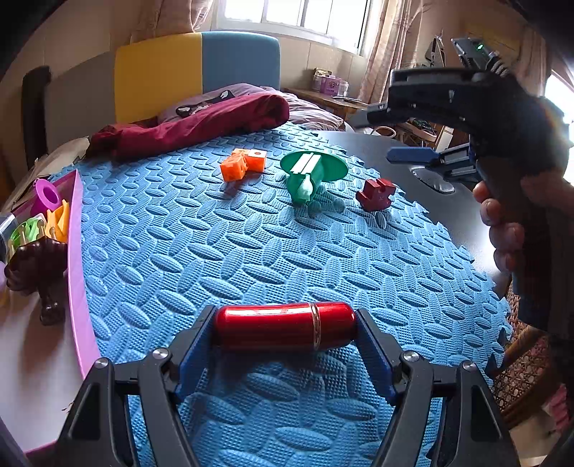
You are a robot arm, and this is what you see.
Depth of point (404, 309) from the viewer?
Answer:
It's 142 millimeters away.
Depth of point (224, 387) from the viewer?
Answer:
It's 95 millimeters away.
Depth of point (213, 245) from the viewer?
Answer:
It's 162 millimeters away.
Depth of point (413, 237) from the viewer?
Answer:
It's 205 millimeters away.
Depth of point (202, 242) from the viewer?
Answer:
It's 162 millimeters away.
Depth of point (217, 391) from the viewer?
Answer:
It's 93 millimeters away.
